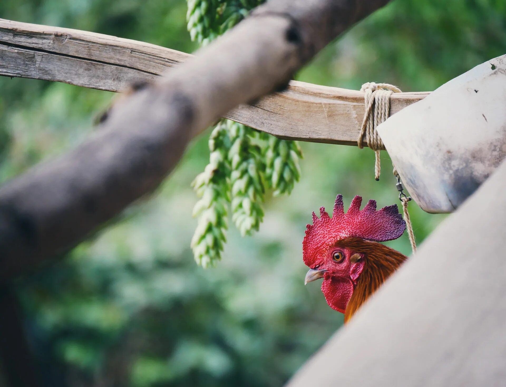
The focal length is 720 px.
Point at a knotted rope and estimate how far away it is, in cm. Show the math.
Location: (375, 141)
Edge pixels: (369, 82), (414, 252)
Span in pixels = √((414 − 369)² + (252 − 82)²) = 176 px
True span ≈ 17.8 cm
Distance = focal length × true span ÷ span in pixels = 720 × 17.8 ÷ 176 = 72.8 cm
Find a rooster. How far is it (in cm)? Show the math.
Location: (351, 252)
Edge pixels: (328, 304), (375, 201)
Span in pixels = √((375 − 328)² + (304 − 201)²) = 113 px
True span ≈ 12.4 cm
Distance = focal length × true span ÷ span in pixels = 720 × 12.4 ÷ 113 = 79.0 cm
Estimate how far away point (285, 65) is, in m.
0.478
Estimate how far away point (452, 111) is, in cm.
63.2
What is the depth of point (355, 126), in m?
0.740
